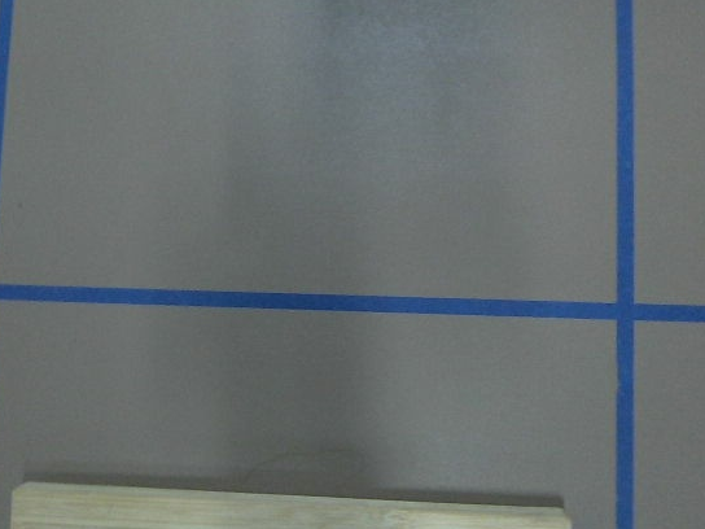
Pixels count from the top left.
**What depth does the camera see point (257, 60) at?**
0.38 m.

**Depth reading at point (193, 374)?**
0.37 m.

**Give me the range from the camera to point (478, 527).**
0.35 m.

